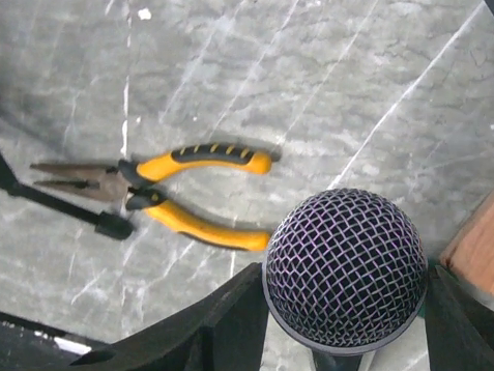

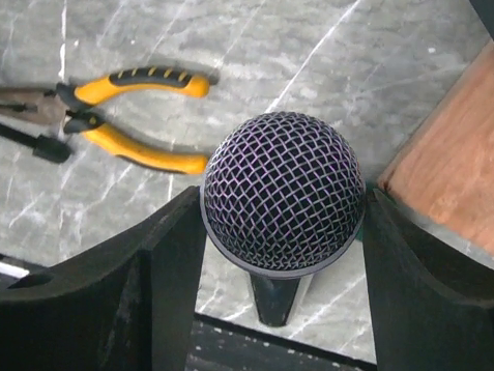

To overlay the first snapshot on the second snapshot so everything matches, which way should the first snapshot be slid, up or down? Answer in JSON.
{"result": "up"}
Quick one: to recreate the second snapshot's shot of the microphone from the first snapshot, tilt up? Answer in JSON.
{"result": "no"}
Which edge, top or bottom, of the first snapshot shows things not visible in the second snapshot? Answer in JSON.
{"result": "top"}
